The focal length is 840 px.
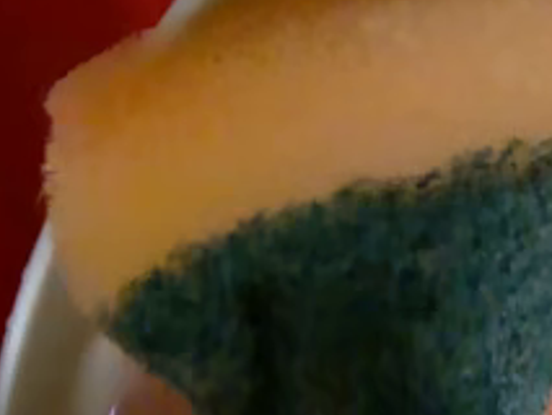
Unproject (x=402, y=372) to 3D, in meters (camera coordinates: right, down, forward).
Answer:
(0.011, 0.014, 0.070)

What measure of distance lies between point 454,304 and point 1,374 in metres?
0.050

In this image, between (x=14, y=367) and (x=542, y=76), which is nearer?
(x=542, y=76)

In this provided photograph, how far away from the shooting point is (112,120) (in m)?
0.078

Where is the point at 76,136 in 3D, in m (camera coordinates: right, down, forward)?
(-0.017, -0.007, 0.080)

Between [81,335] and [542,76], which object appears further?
[81,335]

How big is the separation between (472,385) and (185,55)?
0.038 meters

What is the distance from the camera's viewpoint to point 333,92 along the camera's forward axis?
71mm

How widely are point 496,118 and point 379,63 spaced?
11mm

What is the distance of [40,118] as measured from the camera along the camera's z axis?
0.295 ft

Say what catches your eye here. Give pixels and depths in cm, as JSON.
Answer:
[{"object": "sponge", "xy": [441, 229], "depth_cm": 6.5}]

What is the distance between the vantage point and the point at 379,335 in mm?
70

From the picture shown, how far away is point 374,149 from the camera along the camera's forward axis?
0.222ft

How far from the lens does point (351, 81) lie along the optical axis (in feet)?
0.233

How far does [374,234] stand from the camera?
0.217 ft

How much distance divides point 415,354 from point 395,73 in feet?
0.077

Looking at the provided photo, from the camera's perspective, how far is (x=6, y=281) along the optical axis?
9.7 cm
